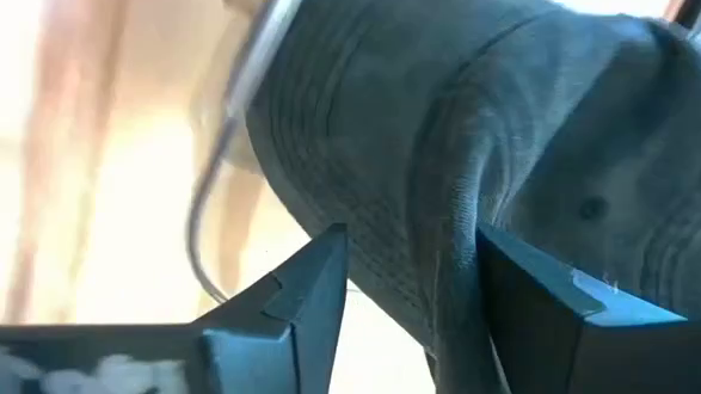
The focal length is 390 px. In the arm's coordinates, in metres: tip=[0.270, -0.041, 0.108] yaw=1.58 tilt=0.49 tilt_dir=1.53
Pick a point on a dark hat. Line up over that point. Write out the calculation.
Dark hat: at (460, 251)
Spot straight below the gripper: (419, 246)
Error right in the image ~ -0.003 m
Error up in the image ~ 0.010 m
Image right, in the arm's axes = (cos(yaw), sin(yaw)) = (cos(1.58), sin(1.58)) = (-0.009, 1.000)
Image up, in the arm's axes = (-sin(yaw), cos(yaw)) = (-1.000, -0.009)
Move = error right * image right + error up * image up = -0.003 * (-0.009, 1.000) + 0.010 * (-1.000, -0.009) = (-0.010, -0.003) m
Target = tip + move = (0.270, -0.041) + (-0.010, -0.003) = (0.260, -0.044) m
Length of the move = sqrt((-0.010)**2 + (-0.003)**2) = 0.010 m
Lined up already (within 0.02 m)? 0.010 < 0.02, so yes
